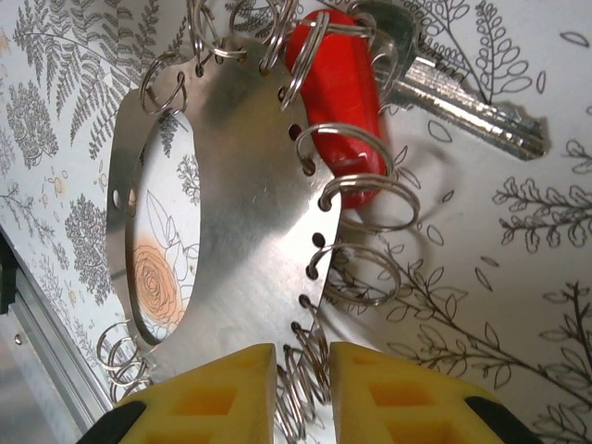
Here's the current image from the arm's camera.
Q1. The silver key @ (416, 83): nearer than 10 cm to the end effector's fingertips?
A1. Yes.

Q2. How far away from the fingertips is the red key @ (339, 92)? Roughly is fine. Answer in a sentence.
A2. I'd put it at 7 cm.

